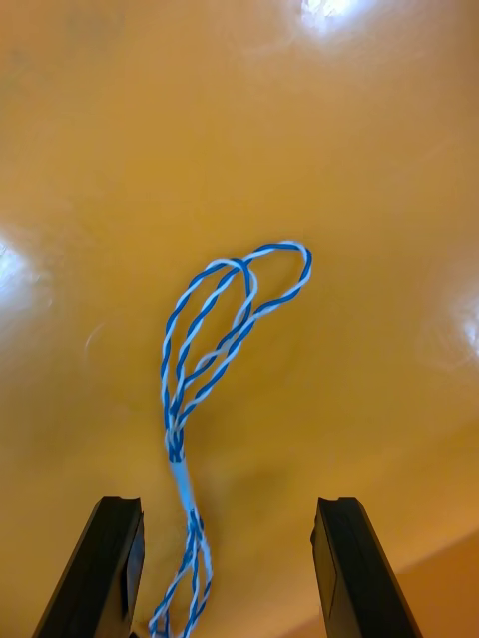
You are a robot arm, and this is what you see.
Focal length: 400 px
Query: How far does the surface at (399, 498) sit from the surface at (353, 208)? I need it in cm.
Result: 10.4
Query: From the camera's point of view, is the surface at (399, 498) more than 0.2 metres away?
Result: nope
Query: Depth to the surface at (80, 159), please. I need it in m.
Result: 0.095
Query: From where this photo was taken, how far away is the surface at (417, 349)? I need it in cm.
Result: 11.8
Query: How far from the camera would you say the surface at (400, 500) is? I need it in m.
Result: 0.140
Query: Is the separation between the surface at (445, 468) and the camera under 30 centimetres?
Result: yep
